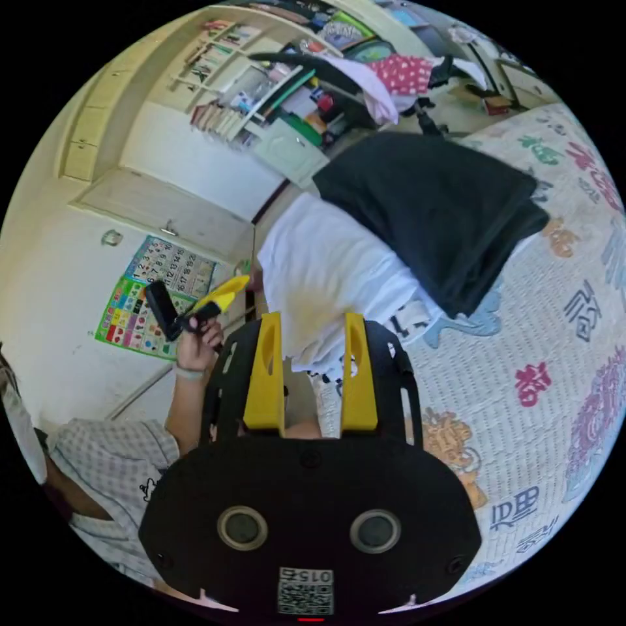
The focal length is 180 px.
Prompt: Which is nearest the camera out of the spot at [201, 210] and the spot at [326, 175]?
Response: The spot at [326, 175]

Prompt: By how much does the camera's distance to the spot at [212, 254] exceed its distance to the spot at [255, 424]?
Response: 5.0 ft

Prompt: need distance the spot at [212, 254] to the spot at [201, 210]
Response: 2.6 ft

Prompt: Depth to the spot at [298, 160], please.
Response: 4.3 ft

Prompt: I need to know which of the spot at [185, 238] and the spot at [383, 283] is farther from the camera.
Response: The spot at [185, 238]

Prompt: Checking: how far is the spot at [255, 424] from the spot at [185, 238]?
Response: 6.7 ft

